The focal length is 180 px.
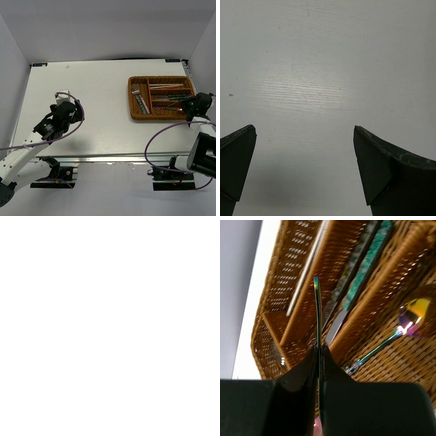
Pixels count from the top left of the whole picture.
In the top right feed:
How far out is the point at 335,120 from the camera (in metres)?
0.331

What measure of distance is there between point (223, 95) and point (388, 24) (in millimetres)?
354

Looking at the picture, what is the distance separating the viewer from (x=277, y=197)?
294 millimetres

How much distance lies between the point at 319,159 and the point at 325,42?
0.726ft

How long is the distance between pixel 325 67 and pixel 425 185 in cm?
29.8

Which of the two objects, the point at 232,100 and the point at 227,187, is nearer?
the point at 227,187

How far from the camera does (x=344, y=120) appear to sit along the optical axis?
335 millimetres

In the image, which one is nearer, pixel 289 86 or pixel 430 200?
pixel 430 200

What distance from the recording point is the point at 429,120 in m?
0.376

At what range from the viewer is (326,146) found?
1.058 feet

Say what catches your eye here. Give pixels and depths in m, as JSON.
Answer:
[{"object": "table", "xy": [304, 67], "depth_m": 0.327}]

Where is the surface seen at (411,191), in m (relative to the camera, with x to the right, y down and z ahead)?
(0.030, 0.030, 0.067)

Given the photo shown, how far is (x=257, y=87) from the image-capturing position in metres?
0.304

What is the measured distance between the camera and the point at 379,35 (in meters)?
0.371

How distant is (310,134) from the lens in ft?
1.043

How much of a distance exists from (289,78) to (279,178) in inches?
7.01

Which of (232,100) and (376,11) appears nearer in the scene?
(232,100)

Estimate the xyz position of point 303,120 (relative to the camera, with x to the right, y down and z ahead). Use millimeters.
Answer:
(-45, 22, 317)
